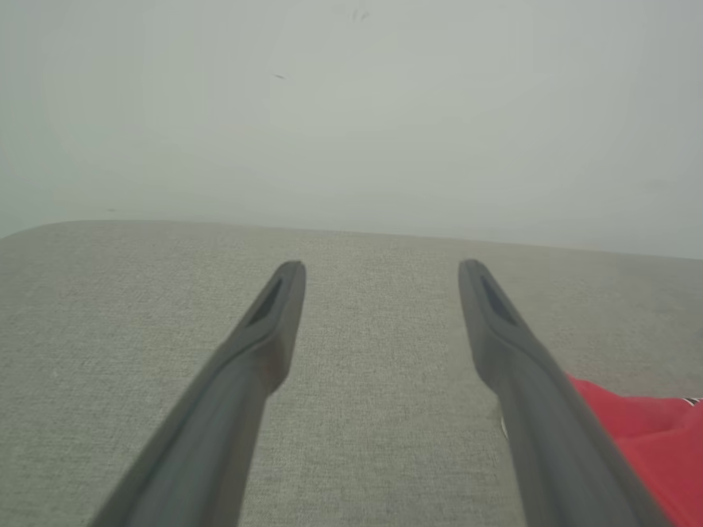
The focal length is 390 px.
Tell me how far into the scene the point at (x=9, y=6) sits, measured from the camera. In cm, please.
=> About 51.1 centimetres.
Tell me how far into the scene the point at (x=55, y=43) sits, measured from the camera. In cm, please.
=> About 53.3 centimetres.
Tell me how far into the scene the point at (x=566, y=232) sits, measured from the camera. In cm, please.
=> About 66.8 centimetres.
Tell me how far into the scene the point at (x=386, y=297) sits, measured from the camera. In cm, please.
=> About 35.7 centimetres.
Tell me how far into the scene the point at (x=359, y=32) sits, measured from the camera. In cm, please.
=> About 51.9 centimetres.
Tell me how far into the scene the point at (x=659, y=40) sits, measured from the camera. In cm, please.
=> About 50.6 centimetres.
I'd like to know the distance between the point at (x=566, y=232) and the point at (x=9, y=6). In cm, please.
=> About 90.1 centimetres.
